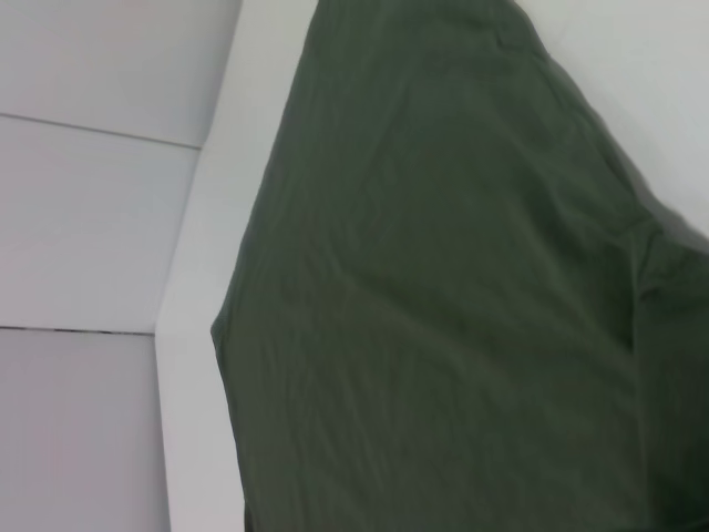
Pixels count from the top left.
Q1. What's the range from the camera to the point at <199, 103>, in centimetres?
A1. From the lens, the point at <199, 103> is about 93.4 cm away.

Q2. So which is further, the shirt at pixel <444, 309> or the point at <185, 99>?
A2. Ranking the shirt at pixel <444, 309> and the point at <185, 99> by depth, the farther comes out as the point at <185, 99>.

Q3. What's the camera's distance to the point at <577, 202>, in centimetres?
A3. The point at <577, 202> lies at roughly 27.7 cm from the camera.

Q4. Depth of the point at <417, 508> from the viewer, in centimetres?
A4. The distance from the camera to the point at <417, 508> is 38.0 cm.

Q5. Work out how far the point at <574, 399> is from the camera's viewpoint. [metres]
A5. The camera sees the point at <574, 399> at a depth of 0.277 m.

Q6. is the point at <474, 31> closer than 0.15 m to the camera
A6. No.

